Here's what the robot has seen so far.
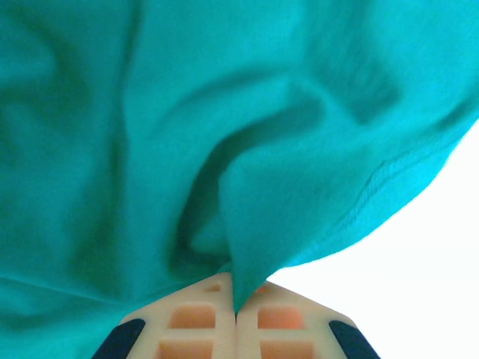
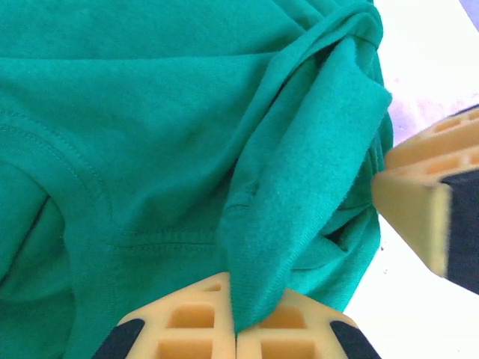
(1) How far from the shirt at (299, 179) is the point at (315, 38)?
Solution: About 80 millimetres
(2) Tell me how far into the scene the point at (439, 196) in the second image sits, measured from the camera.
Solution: About 86 millimetres
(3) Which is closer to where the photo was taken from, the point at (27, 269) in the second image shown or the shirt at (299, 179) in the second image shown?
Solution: The shirt at (299, 179) in the second image shown
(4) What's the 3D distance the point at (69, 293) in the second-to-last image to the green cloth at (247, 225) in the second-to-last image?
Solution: About 74 millimetres
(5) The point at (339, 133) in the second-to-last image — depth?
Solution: About 107 millimetres
